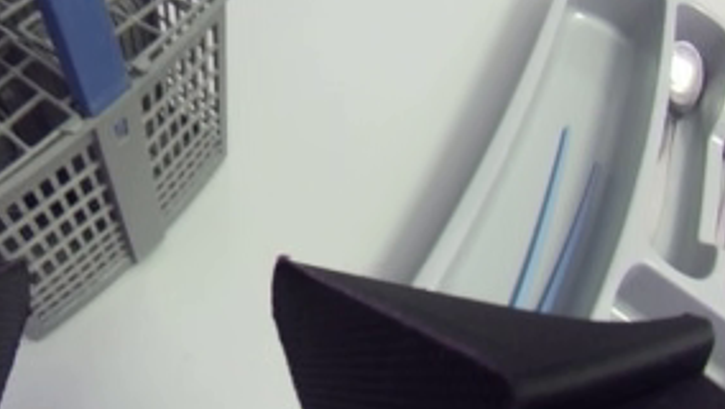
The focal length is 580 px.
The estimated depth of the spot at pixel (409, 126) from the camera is 0.344 m.
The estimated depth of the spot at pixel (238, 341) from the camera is 0.261 m.
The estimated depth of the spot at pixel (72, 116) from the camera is 0.165 m.
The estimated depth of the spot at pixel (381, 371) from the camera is 0.082 m.
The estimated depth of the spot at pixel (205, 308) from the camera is 0.265 m.
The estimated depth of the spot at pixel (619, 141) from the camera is 0.357 m.
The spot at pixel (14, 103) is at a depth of 0.164 m.
